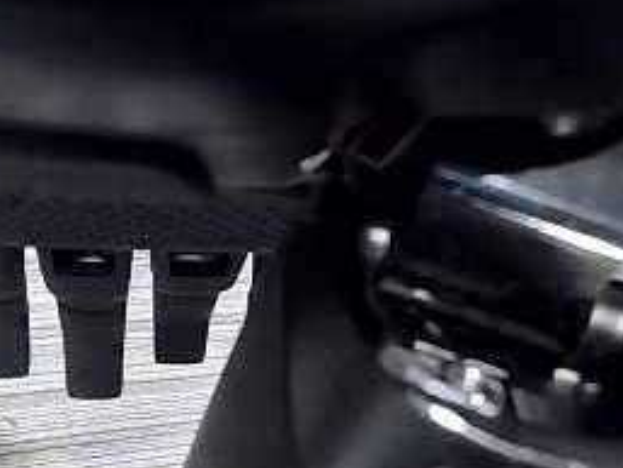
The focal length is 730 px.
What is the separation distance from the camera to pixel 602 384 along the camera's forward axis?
7.2 centimetres

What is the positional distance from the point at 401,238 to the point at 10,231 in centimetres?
4.3

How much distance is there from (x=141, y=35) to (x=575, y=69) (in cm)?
3.8

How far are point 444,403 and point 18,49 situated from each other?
4.9cm

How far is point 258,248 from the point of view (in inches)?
3.44

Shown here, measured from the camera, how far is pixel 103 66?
0.208ft

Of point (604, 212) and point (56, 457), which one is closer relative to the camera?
point (604, 212)

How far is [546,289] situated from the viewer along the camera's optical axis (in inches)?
2.94

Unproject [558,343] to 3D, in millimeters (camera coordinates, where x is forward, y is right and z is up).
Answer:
(74, 23, -11)

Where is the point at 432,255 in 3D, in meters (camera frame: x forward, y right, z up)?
(0.077, 0.012, -0.002)

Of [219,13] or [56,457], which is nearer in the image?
[219,13]

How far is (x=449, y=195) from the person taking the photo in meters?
0.075

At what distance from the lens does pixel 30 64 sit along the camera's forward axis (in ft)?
0.205

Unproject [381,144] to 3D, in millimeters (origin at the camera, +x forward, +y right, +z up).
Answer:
(73, 6, 8)

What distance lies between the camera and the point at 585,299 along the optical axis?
0.074m

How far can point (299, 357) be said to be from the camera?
7.6 centimetres

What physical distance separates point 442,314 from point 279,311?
17mm

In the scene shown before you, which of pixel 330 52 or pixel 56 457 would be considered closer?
pixel 330 52

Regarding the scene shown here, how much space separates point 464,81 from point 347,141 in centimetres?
1.2

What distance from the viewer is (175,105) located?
0.066m
